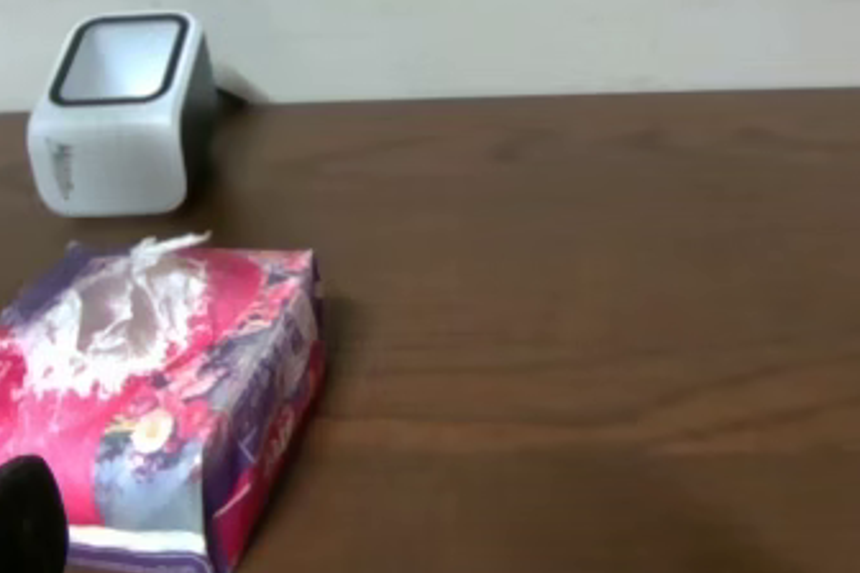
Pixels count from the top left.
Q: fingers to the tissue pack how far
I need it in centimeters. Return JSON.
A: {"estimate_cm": 21.4}
